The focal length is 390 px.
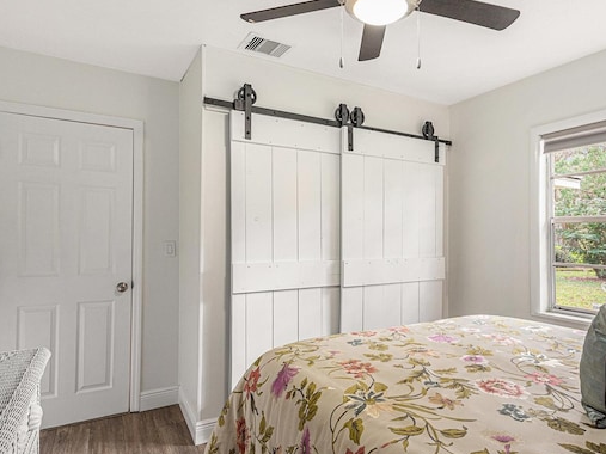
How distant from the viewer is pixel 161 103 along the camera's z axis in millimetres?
3098

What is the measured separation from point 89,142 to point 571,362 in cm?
309

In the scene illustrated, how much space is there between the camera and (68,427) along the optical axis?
2733 mm

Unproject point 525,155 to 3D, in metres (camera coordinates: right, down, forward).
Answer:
(1.70, -0.54, 2.89)

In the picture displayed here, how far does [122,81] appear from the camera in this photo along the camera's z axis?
2978 millimetres

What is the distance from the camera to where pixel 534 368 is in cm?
133

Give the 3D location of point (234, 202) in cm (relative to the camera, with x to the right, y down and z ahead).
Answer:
(-43, -16, 257)

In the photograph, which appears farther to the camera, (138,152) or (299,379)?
(138,152)

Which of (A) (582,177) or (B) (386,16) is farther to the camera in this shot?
(A) (582,177)

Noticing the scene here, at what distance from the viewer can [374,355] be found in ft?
4.94

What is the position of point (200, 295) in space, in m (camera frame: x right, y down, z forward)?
(-0.64, 0.43, 2.51)

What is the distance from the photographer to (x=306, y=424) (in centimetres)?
117

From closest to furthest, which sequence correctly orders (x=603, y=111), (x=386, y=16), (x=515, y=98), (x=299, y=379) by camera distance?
(x=299, y=379), (x=386, y=16), (x=603, y=111), (x=515, y=98)

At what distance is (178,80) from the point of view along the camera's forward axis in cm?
312

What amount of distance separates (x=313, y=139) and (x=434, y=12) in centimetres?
129

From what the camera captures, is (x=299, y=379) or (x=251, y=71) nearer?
(x=299, y=379)

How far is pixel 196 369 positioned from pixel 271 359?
1185mm

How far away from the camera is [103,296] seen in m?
2.90

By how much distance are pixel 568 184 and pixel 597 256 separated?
1.79ft

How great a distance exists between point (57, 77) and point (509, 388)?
3.20 m

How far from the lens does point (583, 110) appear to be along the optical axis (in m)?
2.53

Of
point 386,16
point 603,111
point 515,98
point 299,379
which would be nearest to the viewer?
point 299,379

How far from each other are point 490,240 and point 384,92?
1498 mm
